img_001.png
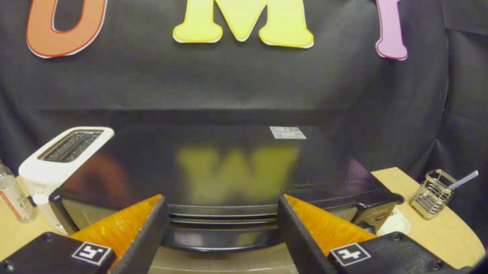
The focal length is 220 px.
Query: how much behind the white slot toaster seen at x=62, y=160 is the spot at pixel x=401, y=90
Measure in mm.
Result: 351 millimeters
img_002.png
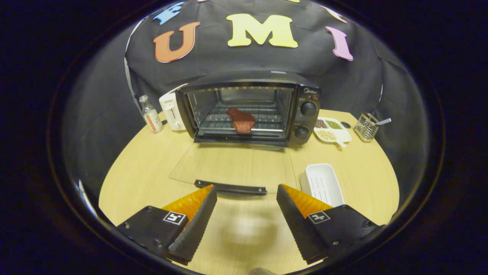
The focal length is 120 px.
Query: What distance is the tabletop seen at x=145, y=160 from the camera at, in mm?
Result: 296 millimeters
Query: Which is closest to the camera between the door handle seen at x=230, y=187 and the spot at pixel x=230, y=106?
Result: the door handle seen at x=230, y=187
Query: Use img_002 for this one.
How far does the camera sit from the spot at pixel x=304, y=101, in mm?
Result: 226 millimeters
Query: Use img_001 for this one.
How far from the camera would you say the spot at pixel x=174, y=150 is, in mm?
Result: 258 millimeters
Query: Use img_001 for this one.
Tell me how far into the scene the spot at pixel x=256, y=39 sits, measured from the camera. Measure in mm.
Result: 475 millimeters
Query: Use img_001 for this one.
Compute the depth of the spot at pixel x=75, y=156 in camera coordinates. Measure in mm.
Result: 267 millimeters
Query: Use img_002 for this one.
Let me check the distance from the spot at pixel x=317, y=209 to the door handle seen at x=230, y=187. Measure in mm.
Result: 155 millimeters
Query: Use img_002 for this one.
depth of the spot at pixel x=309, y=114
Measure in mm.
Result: 244 millimeters
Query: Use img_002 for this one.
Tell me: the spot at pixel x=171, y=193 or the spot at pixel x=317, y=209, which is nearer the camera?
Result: the spot at pixel x=317, y=209
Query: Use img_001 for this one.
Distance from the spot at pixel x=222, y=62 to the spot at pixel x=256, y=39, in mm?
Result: 109 millimeters
